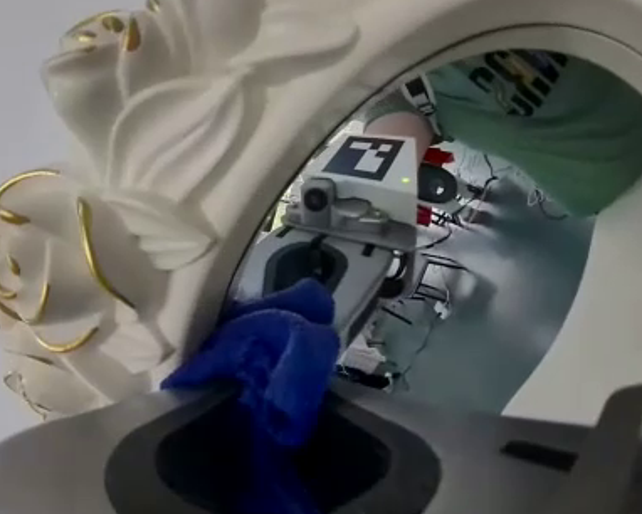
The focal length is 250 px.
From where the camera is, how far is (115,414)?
0.05m

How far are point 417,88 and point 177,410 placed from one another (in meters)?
0.62

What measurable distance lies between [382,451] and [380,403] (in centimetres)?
1.9

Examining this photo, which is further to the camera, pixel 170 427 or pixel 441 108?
pixel 441 108

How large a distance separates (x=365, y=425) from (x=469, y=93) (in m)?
0.59

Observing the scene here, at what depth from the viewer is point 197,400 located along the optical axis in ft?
0.22

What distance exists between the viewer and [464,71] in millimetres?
401

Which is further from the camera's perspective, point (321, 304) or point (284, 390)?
point (321, 304)

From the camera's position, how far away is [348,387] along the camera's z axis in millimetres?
92

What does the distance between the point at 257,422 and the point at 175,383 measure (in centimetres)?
3.4

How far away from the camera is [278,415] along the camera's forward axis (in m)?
0.07

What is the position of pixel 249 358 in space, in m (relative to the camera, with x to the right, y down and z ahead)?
(-0.024, 0.036, 0.082)

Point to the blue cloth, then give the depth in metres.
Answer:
[274,358], 0.085 metres

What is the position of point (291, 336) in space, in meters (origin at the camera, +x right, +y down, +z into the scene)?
(-0.010, 0.028, 0.087)

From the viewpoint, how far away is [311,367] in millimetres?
84

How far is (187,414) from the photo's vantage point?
0.06 metres

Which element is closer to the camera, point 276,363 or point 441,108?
point 276,363

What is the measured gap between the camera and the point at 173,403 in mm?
64
